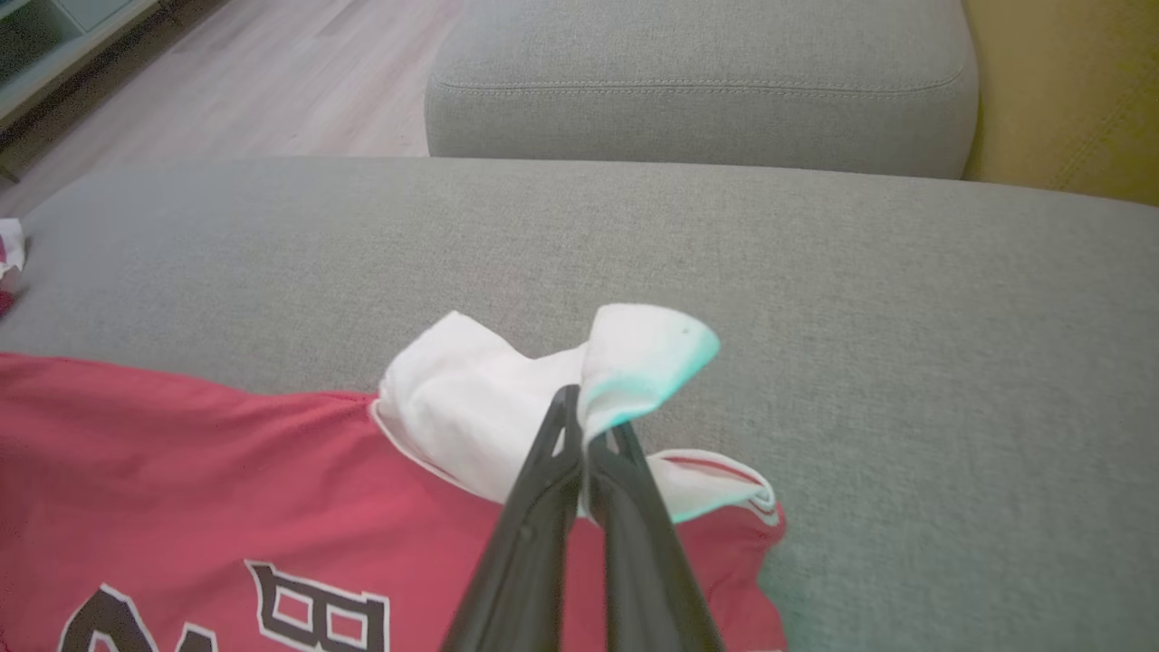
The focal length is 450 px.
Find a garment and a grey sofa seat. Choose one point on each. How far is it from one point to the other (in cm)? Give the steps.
Garment: at (227, 523), depth ≈ 19.2 cm
Grey sofa seat: at (818, 84), depth ≈ 37.5 cm
Difference in the image plane ≈ 47.5 cm
Depth difference = 37.5 − 19.2 = 18.3 cm
Distance = √(difference in the image plane² + depth difference²) = √(47.5² + 18.3²) = 50.9 cm
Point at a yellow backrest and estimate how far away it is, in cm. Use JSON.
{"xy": [1056, 39], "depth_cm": 31.0}
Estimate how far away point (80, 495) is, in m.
0.21
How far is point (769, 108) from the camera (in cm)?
39.0
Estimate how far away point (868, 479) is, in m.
0.17
